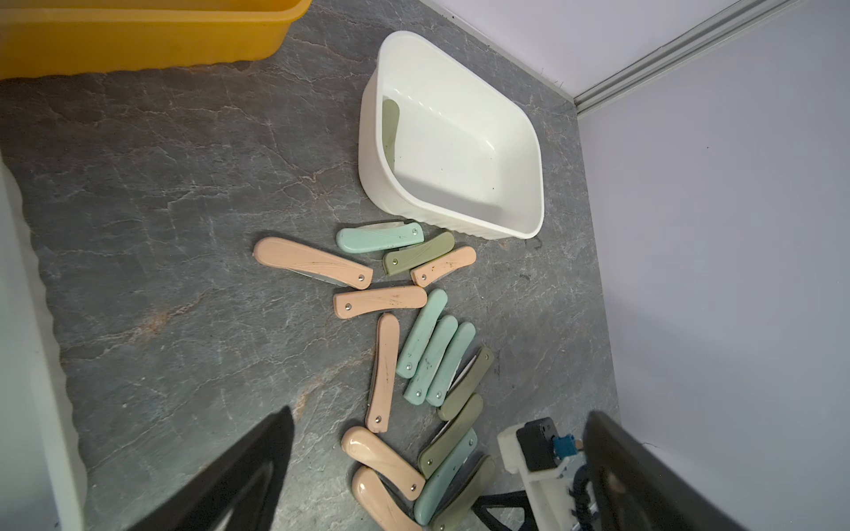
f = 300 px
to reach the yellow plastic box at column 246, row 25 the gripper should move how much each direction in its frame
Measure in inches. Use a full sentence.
The hand-frame displacement from the fingertips to the yellow plastic box at column 246, row 25 is 4.8 inches left, 5.1 inches up and 7.1 inches forward.

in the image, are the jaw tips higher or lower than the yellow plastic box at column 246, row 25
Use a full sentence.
In the image, the jaw tips appear lower than the yellow plastic box at column 246, row 25.

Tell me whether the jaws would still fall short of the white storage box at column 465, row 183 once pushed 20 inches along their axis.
no

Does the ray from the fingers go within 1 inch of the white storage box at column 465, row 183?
no

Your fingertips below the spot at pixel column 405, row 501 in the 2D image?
No.

